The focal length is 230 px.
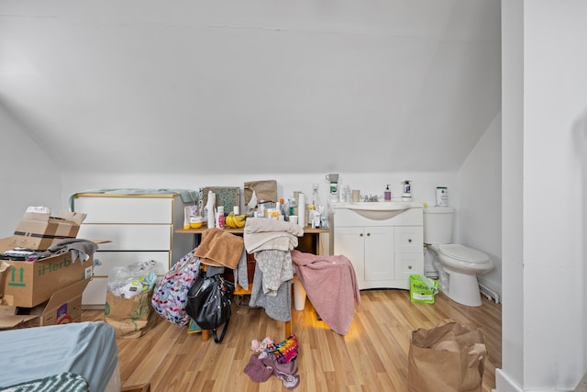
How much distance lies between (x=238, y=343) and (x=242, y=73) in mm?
2064

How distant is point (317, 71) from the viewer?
6.16ft

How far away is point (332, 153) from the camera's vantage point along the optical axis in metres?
2.51

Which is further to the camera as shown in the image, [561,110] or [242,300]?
[242,300]

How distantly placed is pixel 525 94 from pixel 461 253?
1.61 meters

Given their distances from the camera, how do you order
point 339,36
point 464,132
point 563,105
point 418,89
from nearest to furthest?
1. point 563,105
2. point 339,36
3. point 418,89
4. point 464,132

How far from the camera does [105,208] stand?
7.04 ft

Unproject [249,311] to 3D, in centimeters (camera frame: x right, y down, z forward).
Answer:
(-40, 107, 216)

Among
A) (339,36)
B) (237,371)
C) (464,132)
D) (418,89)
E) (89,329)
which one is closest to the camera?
(89,329)

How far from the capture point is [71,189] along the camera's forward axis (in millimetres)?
2602

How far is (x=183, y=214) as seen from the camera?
2.44 meters

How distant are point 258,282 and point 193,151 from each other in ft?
4.97

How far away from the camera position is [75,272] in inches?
66.7

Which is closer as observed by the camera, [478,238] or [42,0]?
[42,0]

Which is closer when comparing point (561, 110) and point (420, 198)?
point (561, 110)

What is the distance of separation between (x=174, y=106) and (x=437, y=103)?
7.75 ft

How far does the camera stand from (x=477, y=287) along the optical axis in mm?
2168

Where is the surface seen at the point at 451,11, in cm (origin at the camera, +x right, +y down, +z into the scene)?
(109, -127, 160)

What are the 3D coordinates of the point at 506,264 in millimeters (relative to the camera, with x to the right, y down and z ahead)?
(1123, 362, 1229)

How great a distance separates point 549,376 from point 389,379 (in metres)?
0.74

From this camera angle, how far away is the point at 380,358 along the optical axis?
152 cm

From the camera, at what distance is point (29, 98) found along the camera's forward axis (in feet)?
6.57

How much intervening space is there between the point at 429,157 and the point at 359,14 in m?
1.71
